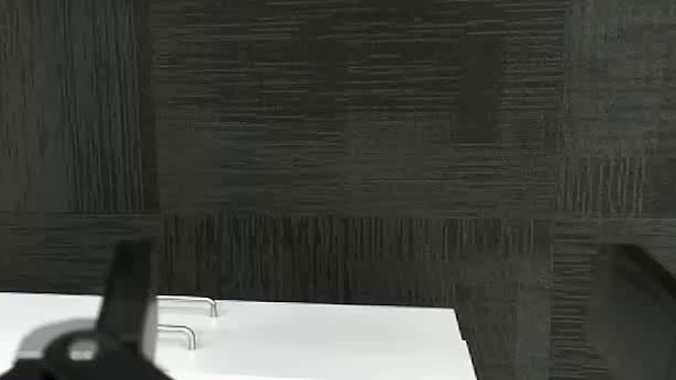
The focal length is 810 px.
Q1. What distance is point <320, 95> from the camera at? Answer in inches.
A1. 49.4 in

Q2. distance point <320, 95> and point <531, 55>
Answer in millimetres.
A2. 312 mm

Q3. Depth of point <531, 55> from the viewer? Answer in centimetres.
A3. 123.3 cm

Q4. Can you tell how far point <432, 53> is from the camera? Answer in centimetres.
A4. 123.6 cm

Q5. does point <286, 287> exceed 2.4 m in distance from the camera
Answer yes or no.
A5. no

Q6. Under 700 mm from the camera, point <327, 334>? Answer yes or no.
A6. no

